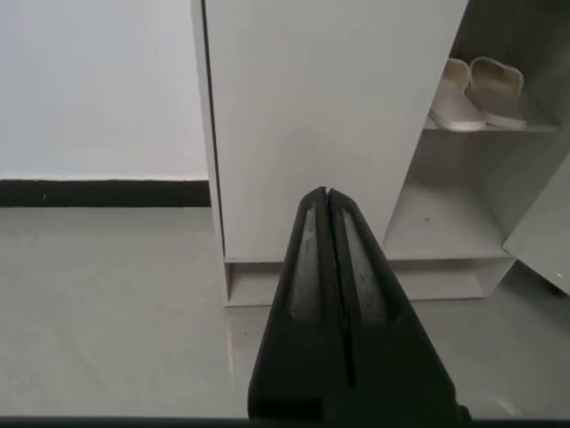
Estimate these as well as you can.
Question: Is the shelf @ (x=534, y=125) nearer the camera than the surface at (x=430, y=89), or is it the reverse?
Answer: the surface at (x=430, y=89)

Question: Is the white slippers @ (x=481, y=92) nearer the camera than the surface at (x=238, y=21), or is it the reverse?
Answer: the surface at (x=238, y=21)

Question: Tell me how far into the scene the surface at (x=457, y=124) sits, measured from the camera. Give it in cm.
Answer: 55.2 cm

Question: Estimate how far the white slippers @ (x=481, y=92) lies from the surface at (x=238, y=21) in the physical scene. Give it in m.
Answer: 0.444 m

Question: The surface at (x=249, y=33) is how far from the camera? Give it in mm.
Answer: 390 mm

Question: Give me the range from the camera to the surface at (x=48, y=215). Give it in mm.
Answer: 909 mm

